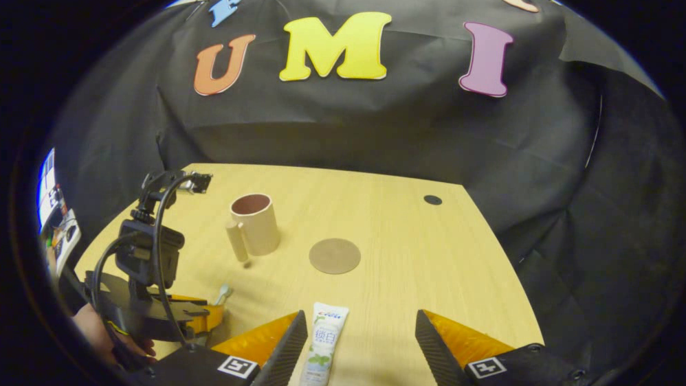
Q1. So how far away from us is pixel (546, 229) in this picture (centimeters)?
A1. 54.2 cm.

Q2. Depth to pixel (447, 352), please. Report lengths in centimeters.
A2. 7.0 cm.

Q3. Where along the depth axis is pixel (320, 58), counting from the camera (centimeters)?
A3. 58.1 cm.

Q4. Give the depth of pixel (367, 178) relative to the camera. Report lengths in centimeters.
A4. 67.6 cm.

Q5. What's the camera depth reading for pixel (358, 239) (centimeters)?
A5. 40.6 cm.

